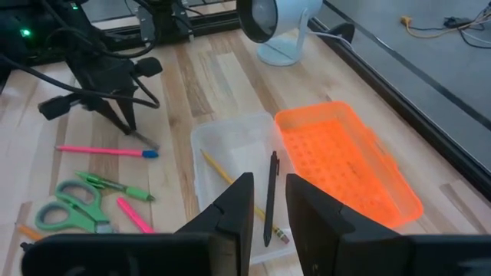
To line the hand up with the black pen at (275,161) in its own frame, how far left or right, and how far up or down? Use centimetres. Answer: In the gripper's frame, pointing the fingers straight at the black pen at (275,161) calls for a shift of 3.2 centimetres to the right and 10.3 centimetres down.
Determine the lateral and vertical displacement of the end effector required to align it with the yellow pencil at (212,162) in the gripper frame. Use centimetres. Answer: In the gripper's frame, pointing the fingers straight at the yellow pencil at (212,162) calls for a shift of 6.3 centimetres to the left and 10.9 centimetres down.
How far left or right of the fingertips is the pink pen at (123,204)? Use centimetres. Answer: Roughly 17.9 centimetres to the left for the pink pen at (123,204).
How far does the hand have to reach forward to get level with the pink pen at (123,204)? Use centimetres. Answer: It's 19.4 centimetres.
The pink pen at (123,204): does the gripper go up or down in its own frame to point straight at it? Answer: In the end effector's frame, the vertical direction toward the pink pen at (123,204) is down.
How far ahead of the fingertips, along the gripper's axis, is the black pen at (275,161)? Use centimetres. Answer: 24.1 centimetres.
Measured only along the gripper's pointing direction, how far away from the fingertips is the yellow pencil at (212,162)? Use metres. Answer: Approx. 0.249 metres.
